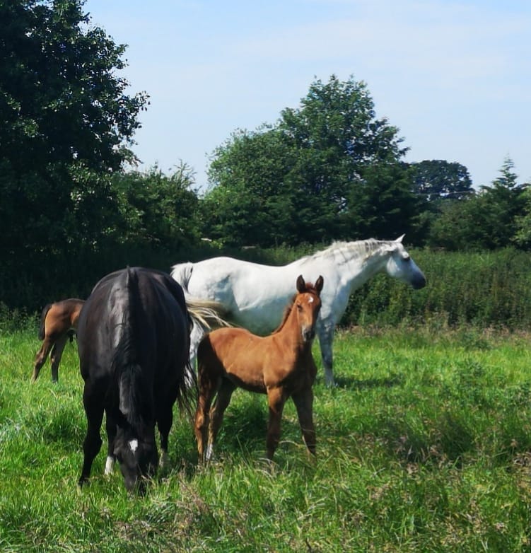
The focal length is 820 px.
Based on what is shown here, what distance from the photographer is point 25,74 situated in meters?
19.5

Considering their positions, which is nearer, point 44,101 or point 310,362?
point 310,362

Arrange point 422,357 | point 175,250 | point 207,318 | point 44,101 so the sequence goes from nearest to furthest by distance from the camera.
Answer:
point 207,318, point 422,357, point 44,101, point 175,250

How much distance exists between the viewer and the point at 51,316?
11.4 meters

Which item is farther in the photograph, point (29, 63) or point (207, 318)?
point (29, 63)

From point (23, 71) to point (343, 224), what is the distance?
2384 cm

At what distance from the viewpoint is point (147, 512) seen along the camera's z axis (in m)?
4.89

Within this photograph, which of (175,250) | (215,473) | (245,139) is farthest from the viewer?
(245,139)

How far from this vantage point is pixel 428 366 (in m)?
12.1

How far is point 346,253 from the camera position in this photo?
1269 cm

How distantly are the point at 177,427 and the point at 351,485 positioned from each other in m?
3.21

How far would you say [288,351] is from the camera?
658 centimetres

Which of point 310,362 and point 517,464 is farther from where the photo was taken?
point 310,362

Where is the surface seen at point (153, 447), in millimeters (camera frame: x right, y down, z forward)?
(-783, 1189, 5680)

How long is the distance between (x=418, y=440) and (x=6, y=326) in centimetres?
1284

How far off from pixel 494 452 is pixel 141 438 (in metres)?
2.55

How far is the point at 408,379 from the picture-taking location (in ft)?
36.3

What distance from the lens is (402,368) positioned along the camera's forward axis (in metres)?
12.0

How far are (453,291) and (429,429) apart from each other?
48.9 feet

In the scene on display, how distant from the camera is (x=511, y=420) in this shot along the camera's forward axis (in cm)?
657

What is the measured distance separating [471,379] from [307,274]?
3.09 m

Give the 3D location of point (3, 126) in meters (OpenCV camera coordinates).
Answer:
(-6.18, -3.54, 19.20)

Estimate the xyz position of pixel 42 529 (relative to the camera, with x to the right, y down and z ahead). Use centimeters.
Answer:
(-132, 150, 484)
